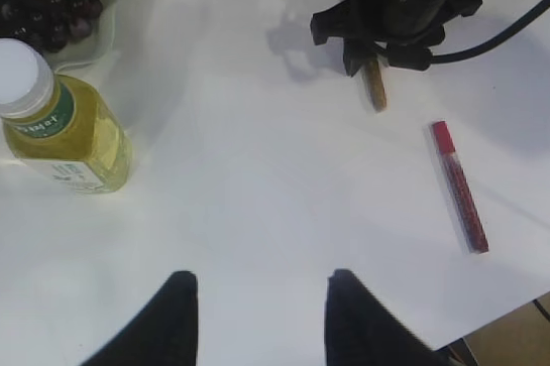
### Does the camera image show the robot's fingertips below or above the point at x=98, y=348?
above

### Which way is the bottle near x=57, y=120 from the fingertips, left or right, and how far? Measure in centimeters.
left by 12.5

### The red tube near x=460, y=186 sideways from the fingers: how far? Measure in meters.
right by 0.192

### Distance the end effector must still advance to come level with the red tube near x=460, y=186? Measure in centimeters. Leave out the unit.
33.9

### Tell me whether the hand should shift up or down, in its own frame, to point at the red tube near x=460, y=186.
down

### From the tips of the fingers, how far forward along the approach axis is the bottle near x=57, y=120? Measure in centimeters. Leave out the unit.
19.7

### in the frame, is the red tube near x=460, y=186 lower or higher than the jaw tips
higher

